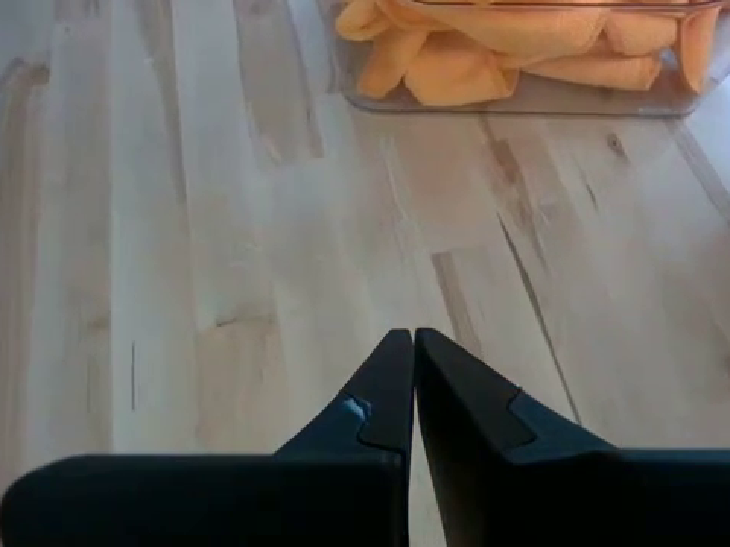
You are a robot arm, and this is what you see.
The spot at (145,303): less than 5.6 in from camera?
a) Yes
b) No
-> b
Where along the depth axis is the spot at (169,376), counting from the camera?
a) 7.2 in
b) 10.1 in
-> b
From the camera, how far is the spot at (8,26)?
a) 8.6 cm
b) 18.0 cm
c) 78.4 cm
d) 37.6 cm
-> d
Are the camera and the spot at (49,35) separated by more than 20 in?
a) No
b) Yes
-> a
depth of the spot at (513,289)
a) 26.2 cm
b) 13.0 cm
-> a
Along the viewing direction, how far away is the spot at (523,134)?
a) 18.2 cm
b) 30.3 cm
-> b
